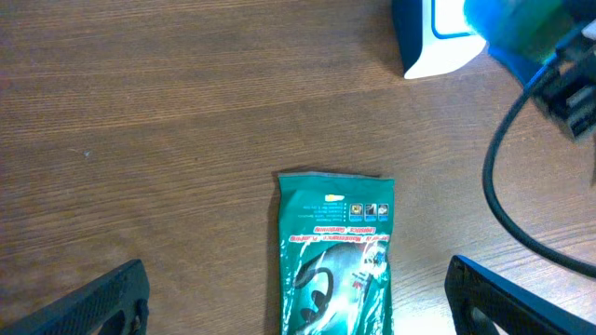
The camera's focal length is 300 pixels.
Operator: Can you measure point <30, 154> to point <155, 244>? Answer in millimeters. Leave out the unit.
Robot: 146
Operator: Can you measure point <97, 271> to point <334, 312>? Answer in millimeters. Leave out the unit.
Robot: 249
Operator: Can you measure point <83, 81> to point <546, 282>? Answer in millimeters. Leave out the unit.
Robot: 635
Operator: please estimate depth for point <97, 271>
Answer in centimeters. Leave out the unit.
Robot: 29.7
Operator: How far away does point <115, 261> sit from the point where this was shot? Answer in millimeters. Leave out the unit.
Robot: 301
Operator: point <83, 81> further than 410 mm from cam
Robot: No.
